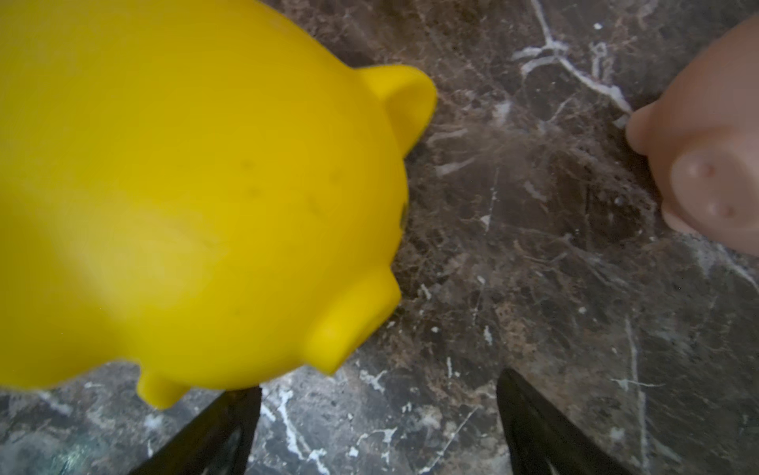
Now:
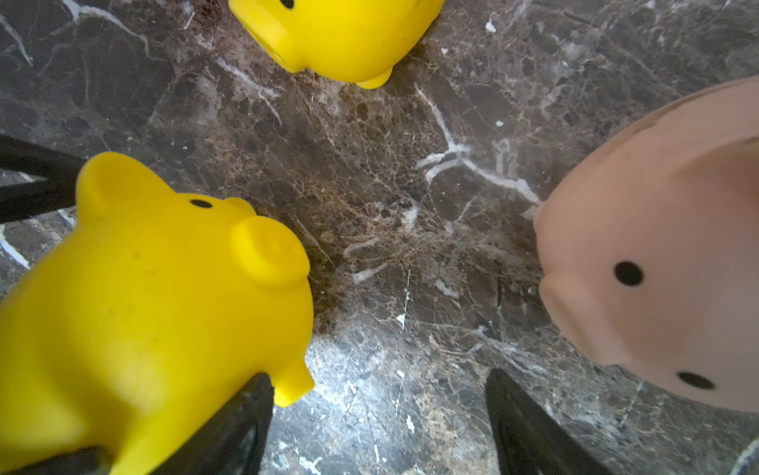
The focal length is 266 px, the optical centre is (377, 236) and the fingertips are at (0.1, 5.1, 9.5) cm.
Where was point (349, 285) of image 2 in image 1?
[431, 178]
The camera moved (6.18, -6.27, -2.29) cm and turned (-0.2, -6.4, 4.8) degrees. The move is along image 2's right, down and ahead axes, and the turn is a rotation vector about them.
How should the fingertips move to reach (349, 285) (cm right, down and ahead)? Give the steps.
Same point in image 1: (431, 178)
Lens distortion: small
Without the rotation = (431, 178) rotated by (0.2, 6.4, -4.8) degrees = (457, 170)
Shift in y = 170 - 285 = -115 px
Pixels from centre = 170 - 236 = -66 px
Depth = (focal length · move down - pixels from centre · move ahead) / shift = (266 · (-6.27) - (-66) · (-2.29)) / (-115) = (-1667.82 - 151.14) / (-115) = -1818.96 / (-115) = 15.8 cm
Right of the camera ≈ -1.7 cm
Down from the camera ≈ 2.7 cm
From the fingertips = (right, down, depth) - fingertips = (-1.7, 2.7, 15.8) - (0.1, 5.1, 9.5) = (-1.8, -2.4, 6.3) cm
Would the fingertips close on that exact spot? no
